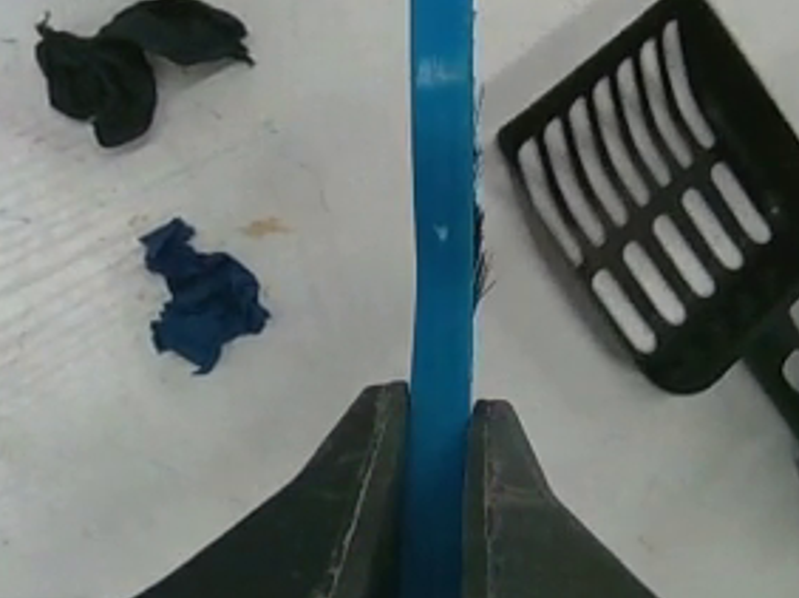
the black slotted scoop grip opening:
9.9 centimeters
